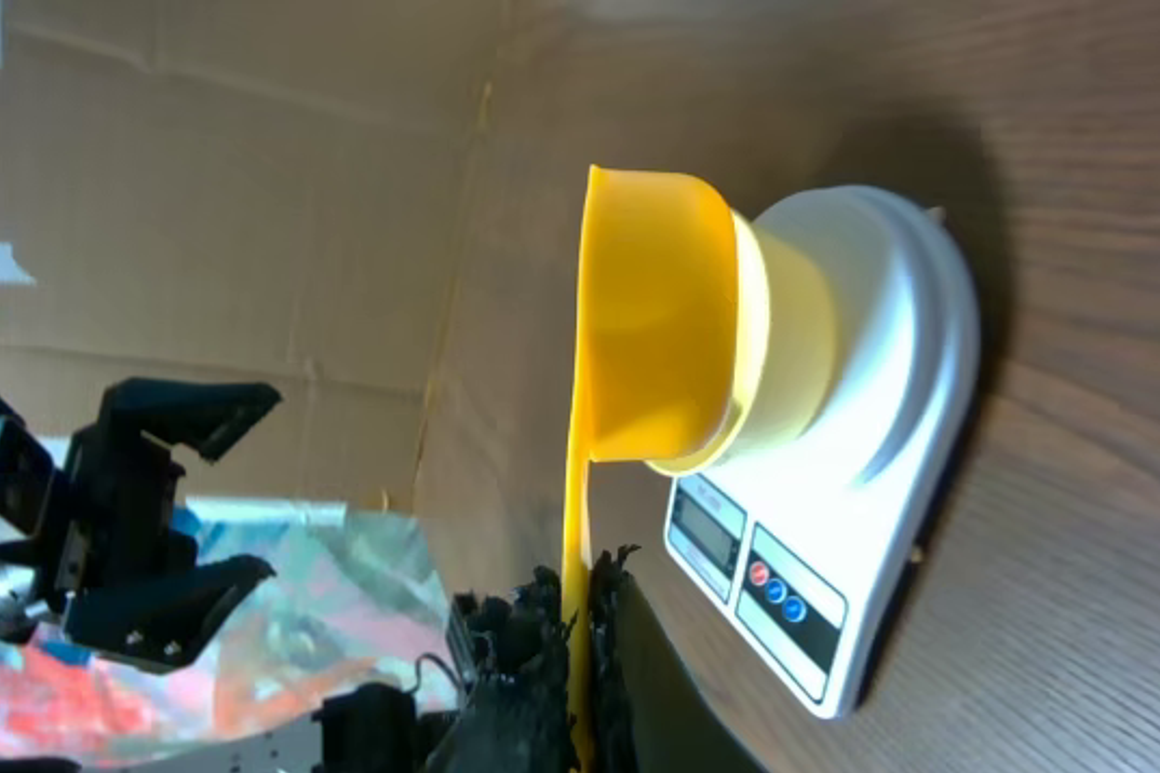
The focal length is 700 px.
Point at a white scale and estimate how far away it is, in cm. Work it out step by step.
Location: (793, 521)
Edges: (756, 649), (899, 196)
Size in pixels = √((899 − 756)² + (649 − 196)²) = 475 px
Actual size ≈ 21.8 cm
Distance = focal length × actual size ÷ size in pixels = 700 × 21.8 ÷ 475 = 32.1 cm
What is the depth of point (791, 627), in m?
0.321
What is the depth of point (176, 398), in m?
0.364
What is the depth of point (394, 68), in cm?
94.8
